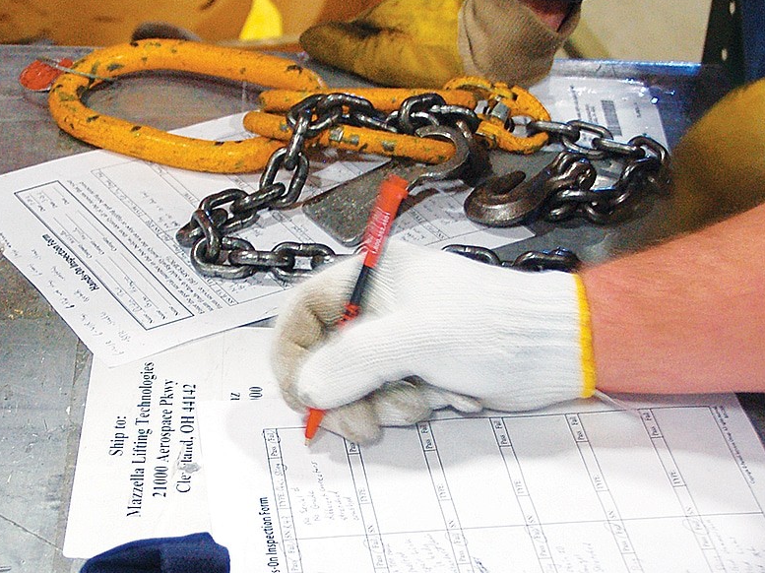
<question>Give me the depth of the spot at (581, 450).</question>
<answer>32.0 inches</answer>
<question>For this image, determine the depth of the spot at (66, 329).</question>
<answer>33.9 inches</answer>
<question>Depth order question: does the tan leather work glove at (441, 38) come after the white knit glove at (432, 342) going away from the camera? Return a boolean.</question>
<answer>True</answer>
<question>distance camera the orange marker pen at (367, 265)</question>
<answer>31.8 inches</answer>
